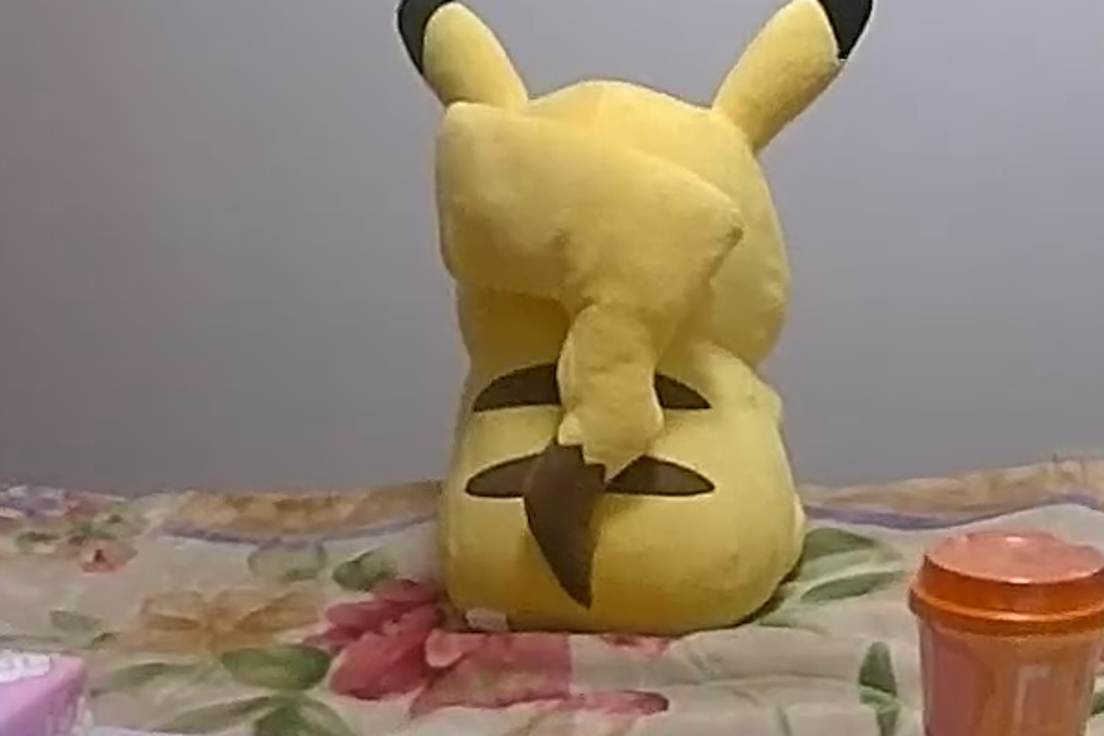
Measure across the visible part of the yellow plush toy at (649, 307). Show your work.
Real size: about 35.0 cm
Opposite edges: (639, 88), (665, 632)
Size in the image = sqrt((665 - 639)^2 + (632 - 88)^2) = 545 px
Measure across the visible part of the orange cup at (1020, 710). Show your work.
Real size: about 6.4 cm
Opposite edges: (924, 710), (1088, 710)
Size in the image = 1088 - 924 = 164 px
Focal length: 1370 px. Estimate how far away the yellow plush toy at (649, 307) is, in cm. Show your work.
Distance from the camera = focal length * real size / size in the image = 1370 * 35.0 / 545 = 88.0 cm
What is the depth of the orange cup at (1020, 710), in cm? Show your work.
Distance from the camera = focal length * real size / size in the image = 1370 * 6.4 / 164 = 53.5 cm
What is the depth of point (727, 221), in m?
0.815
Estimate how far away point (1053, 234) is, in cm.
175.8
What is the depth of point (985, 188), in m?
1.752
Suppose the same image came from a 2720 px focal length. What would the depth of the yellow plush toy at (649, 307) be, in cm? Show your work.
Distance from the camera = focal length * real size / size in the image = 2720 * 35.0 / 545 = 174.7 cm
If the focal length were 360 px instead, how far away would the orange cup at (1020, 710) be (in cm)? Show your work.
Distance from the camera = focal length * real size / size in the image = 360 * 6.4 / 164 = 14.0 cm
